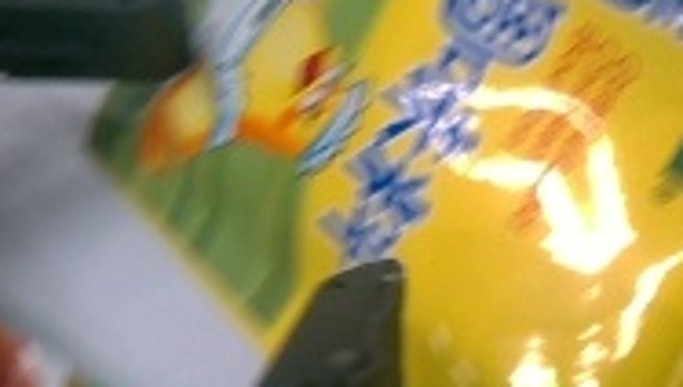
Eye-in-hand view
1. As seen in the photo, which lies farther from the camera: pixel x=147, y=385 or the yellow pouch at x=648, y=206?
Pixel x=147, y=385
